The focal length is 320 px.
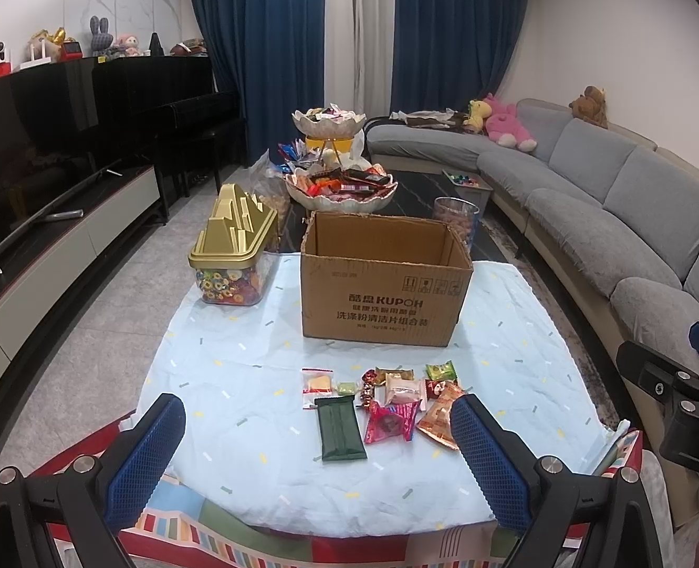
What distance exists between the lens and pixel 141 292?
1.226 metres

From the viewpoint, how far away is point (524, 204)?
1414mm

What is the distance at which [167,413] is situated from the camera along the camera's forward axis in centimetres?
8.7

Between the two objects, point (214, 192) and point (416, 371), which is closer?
point (416, 371)

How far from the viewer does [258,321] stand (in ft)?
1.727

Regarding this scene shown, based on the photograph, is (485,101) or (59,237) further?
(485,101)

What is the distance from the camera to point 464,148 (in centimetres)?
197.0

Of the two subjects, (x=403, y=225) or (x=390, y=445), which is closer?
(x=390, y=445)

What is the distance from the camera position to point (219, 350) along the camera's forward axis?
468mm

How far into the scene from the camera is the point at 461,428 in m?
0.103

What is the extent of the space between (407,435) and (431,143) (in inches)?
79.89

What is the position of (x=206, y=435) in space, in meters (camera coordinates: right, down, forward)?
(-0.180, 0.192, 0.349)

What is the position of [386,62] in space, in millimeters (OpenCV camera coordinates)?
(367, -1926, 2327)

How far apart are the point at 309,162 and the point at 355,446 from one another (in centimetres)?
99.4

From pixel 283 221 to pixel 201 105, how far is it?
160.6 centimetres

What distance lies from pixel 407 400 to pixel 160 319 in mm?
1072

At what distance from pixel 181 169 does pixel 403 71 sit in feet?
6.558

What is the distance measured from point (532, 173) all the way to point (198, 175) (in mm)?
2382

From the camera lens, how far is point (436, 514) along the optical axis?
28.6 centimetres

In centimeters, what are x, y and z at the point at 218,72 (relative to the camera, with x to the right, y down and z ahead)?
(-111.8, -194.6, 228.7)

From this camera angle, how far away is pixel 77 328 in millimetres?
1003

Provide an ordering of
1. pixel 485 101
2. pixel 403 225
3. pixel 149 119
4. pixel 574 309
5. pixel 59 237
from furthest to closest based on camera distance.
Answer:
pixel 485 101
pixel 149 119
pixel 574 309
pixel 59 237
pixel 403 225

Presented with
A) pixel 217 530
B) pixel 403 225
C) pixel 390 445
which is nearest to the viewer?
pixel 217 530
